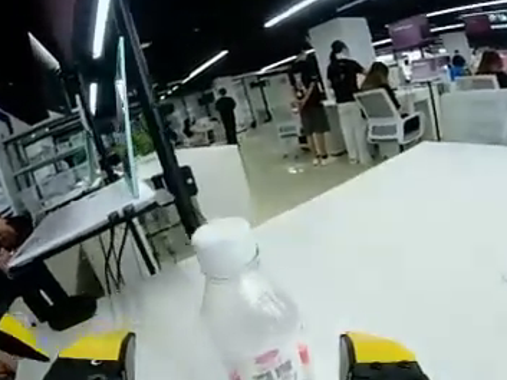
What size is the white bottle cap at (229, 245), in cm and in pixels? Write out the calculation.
Physical size: about 3.1 cm
Opposite edges: (196, 257), (254, 238)
Size in the image = sqrt((254 - 196)^2 + (257 - 238)^2) = 61 px
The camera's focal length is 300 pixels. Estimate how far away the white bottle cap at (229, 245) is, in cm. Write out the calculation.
Distance = focal length * physical size / size in the image = 300 * 3.1 / 61 = 15.2 cm
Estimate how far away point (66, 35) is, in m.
0.544
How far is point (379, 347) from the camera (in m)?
0.089
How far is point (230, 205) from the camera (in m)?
2.018
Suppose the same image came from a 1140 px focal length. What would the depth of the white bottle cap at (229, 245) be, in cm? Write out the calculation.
Distance = focal length * physical size / size in the image = 1140 * 3.1 / 61 = 57.9 cm
